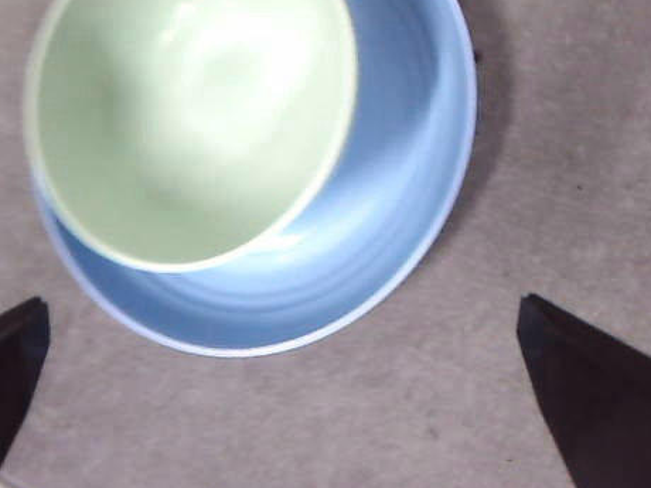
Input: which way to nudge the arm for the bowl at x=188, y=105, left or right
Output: left
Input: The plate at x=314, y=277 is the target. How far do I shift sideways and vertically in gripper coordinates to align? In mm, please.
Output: right: 13 mm, down: 70 mm
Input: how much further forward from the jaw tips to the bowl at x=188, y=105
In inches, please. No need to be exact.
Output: 7 in
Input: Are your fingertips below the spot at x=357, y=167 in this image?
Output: yes
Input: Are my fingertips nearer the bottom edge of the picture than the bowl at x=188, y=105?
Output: yes
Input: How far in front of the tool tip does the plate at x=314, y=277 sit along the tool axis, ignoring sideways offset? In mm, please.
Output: 128 mm
